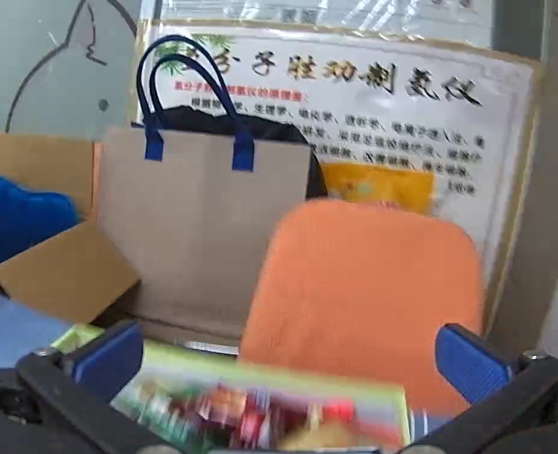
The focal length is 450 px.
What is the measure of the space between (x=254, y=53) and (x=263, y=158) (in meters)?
0.332

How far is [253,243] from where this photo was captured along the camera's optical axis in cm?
83.6

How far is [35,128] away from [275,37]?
2.649ft

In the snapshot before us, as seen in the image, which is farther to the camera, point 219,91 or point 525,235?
point 525,235

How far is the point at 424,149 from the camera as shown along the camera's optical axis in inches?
37.12

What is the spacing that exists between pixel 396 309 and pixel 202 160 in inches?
17.17

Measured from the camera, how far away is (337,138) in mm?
994

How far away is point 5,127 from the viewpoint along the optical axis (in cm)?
126.9

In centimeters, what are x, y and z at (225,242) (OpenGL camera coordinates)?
(-10.1, -2.9, -84.2)

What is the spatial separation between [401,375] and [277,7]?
81.5 centimetres

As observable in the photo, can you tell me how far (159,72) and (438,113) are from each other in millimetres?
674

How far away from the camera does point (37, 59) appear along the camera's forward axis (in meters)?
1.187

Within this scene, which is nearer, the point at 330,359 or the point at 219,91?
the point at 330,359

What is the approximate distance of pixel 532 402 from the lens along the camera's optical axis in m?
0.068

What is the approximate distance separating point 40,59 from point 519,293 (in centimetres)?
148.6

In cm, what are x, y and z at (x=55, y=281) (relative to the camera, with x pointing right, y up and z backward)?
(-36.7, -9.1, -67.3)

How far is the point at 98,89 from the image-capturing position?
115.4cm

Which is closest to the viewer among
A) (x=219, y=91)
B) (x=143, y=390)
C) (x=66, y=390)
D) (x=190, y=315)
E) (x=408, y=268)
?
(x=66, y=390)

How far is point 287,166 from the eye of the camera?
2.671 ft

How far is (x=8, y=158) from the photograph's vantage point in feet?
2.830

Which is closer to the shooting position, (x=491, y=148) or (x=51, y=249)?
(x=51, y=249)

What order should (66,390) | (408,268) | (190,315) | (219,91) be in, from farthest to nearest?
1. (190,315)
2. (219,91)
3. (408,268)
4. (66,390)

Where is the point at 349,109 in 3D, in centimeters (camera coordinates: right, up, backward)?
(15.6, 26.0, -96.8)
